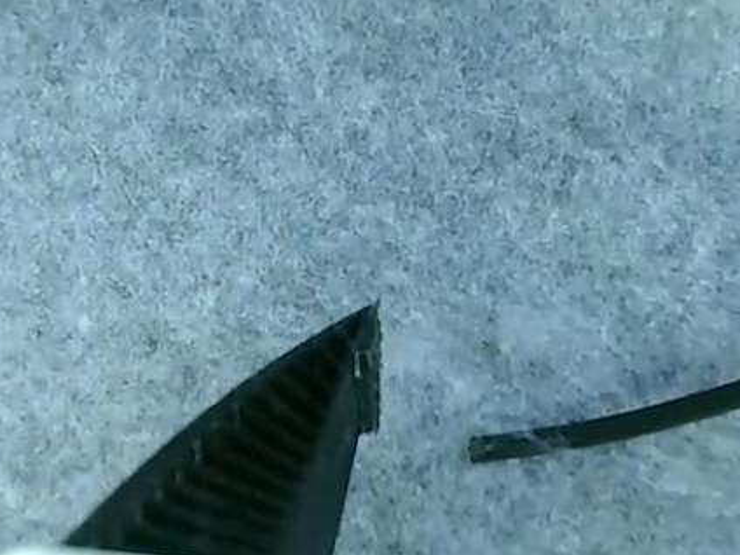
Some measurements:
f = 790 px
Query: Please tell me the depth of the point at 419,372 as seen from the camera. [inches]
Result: about 6.1 in
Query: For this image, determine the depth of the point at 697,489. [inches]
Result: about 5.6 in
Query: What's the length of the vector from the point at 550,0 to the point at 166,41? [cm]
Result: about 7.7 cm
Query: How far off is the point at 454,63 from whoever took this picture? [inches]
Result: about 5.7 in
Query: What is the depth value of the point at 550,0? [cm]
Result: about 13.7 cm
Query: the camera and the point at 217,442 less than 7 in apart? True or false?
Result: true
